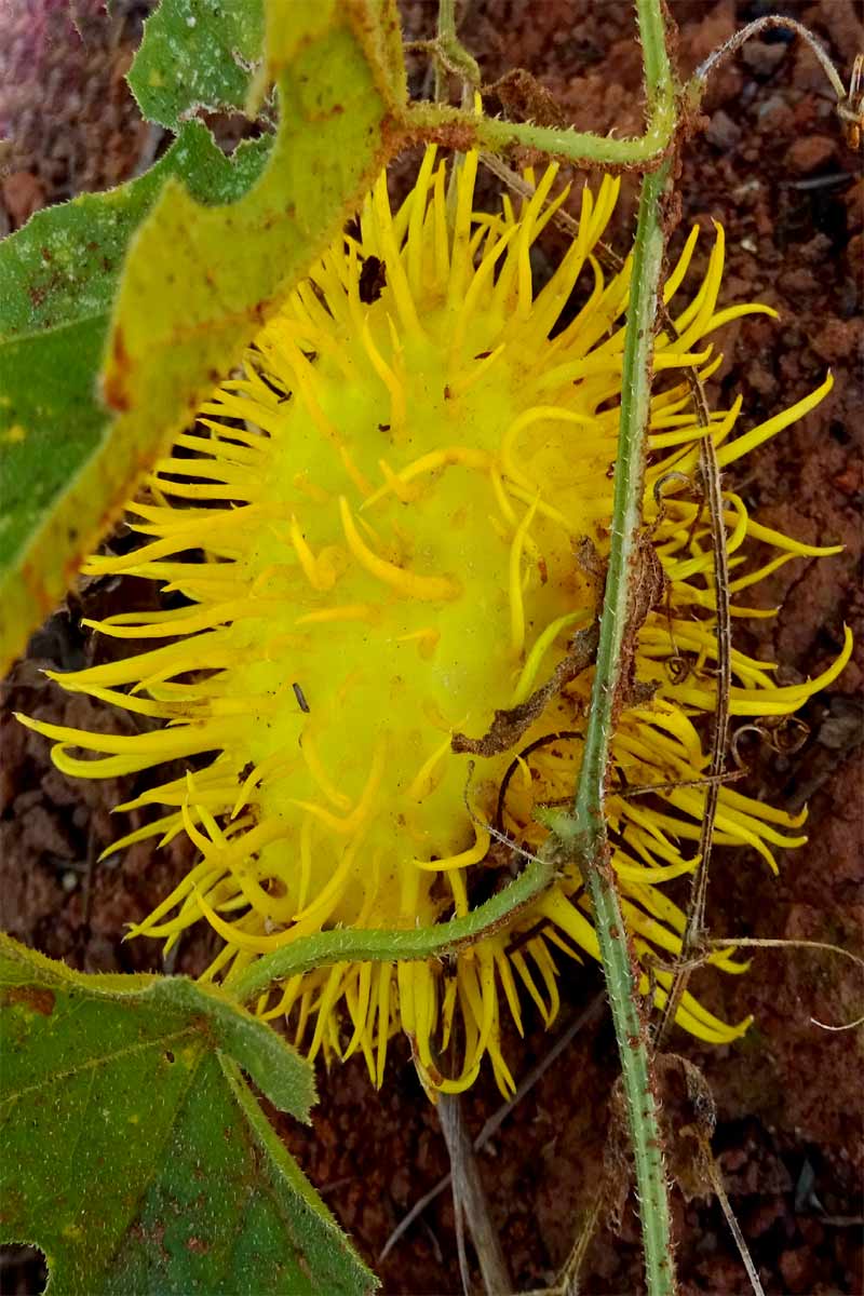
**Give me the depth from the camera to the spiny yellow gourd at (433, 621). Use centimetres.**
12.1 cm

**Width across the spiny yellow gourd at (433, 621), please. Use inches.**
2.1 in

